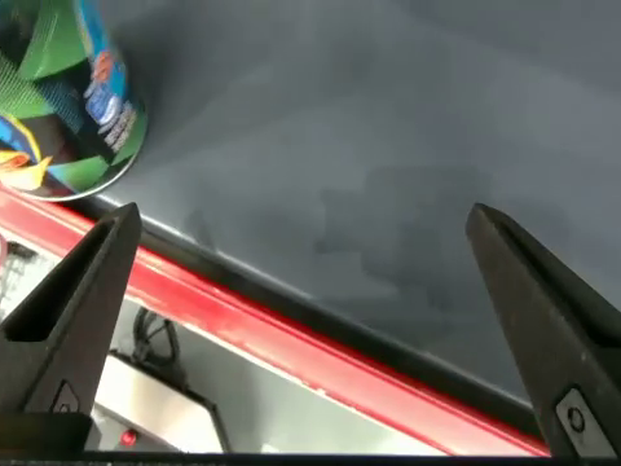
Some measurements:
camera range to the surface at <80, 356> (mm): 82
farther one between the bare shelf board at <400, 168> and the surface at <44, 100>: bare shelf board at <400, 168>
the surface at <379, 284> depth (mm): 169
the surface at <409, 401> depth (mm): 169
